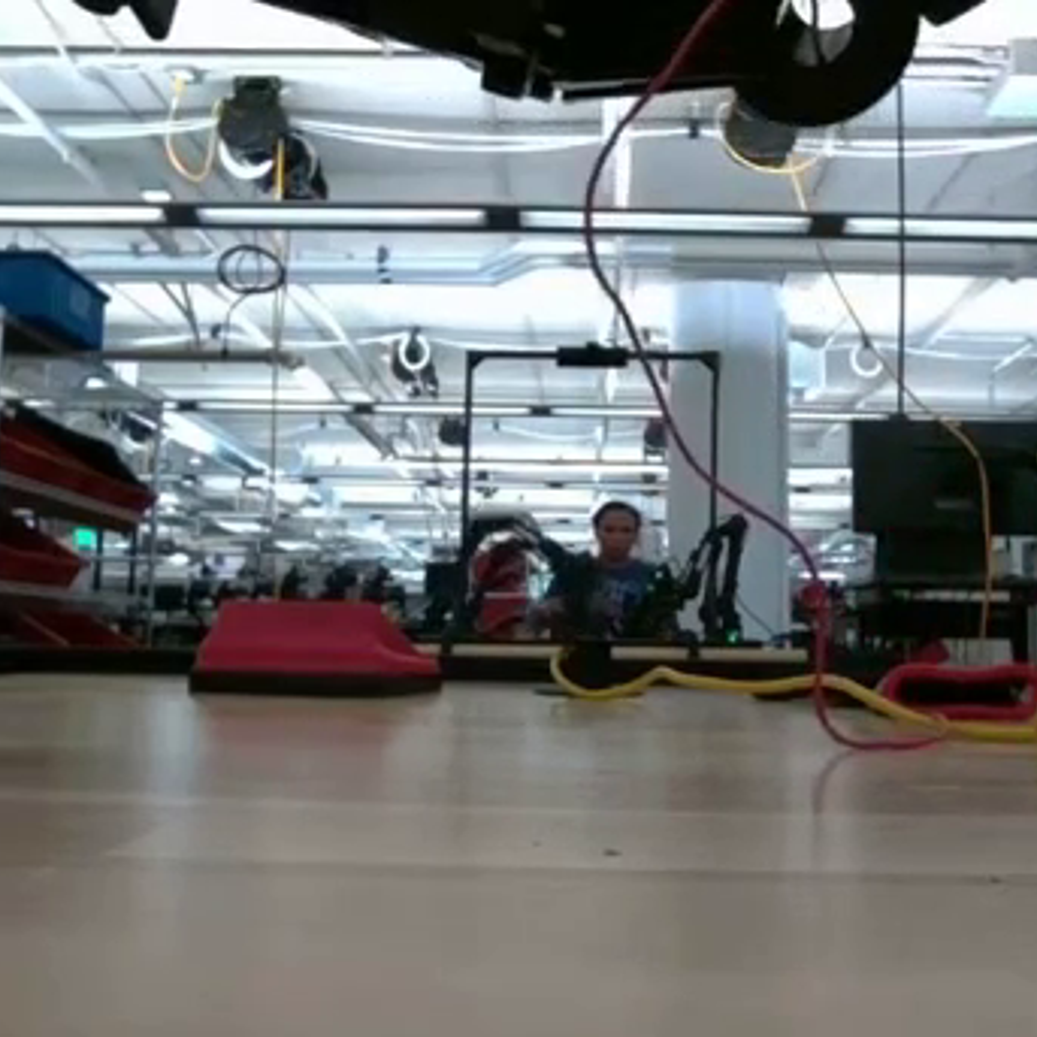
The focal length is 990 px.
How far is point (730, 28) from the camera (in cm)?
31.4
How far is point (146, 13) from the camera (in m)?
0.32
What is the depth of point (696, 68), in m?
0.32
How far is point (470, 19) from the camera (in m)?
0.25
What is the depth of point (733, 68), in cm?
31.9
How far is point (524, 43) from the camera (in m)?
0.25
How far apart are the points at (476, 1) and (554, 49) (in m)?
0.12
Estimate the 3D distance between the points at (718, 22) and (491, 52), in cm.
9.4
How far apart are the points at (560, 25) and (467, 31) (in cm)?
5.2
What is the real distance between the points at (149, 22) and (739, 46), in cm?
19.4
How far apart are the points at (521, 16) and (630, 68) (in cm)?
6.9
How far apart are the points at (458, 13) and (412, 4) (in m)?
0.07
